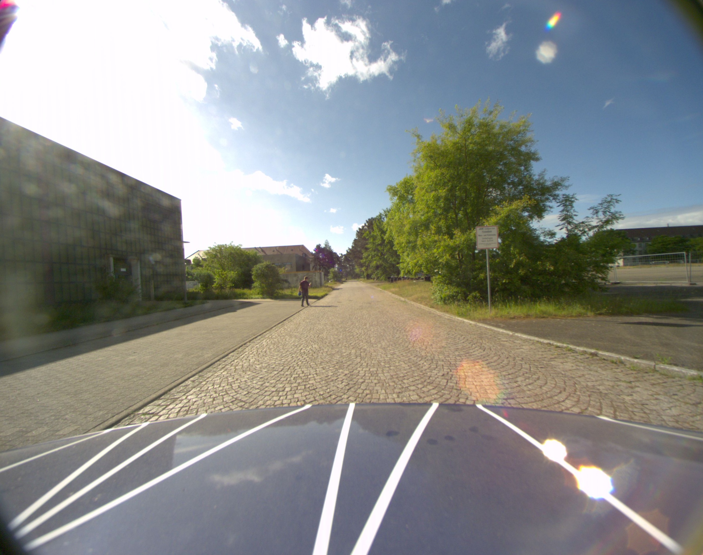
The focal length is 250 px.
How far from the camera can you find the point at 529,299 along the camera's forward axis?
30.0 feet

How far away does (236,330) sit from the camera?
8565mm

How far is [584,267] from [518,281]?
246 cm

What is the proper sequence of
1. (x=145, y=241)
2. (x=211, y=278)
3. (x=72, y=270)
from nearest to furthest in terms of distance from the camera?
(x=72, y=270) → (x=145, y=241) → (x=211, y=278)

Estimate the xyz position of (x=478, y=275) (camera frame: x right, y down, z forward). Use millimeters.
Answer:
(4959, -195, 9709)

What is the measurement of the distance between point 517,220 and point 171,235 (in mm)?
28131

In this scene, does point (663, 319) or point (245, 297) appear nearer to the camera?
point (663, 319)

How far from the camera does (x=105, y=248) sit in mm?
17552

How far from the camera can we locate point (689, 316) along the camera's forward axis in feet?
24.6

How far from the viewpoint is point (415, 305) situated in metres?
13.5

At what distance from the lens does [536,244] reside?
998 cm

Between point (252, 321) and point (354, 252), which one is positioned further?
point (354, 252)

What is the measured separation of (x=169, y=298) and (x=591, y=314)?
25.6m

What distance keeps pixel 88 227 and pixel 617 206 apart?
92.2ft

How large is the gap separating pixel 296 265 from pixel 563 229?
74.3m

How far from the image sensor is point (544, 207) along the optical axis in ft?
30.6

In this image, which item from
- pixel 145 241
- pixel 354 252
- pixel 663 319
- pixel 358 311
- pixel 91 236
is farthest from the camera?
pixel 354 252

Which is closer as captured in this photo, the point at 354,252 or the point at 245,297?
the point at 245,297

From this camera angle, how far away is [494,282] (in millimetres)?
10273

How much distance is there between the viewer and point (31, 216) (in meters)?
13.5

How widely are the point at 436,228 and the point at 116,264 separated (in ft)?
80.4

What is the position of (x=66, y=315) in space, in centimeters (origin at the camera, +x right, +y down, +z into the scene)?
(-1062, 129, 913)

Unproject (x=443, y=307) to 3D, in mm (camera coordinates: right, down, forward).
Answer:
(3963, 1196, 10817)
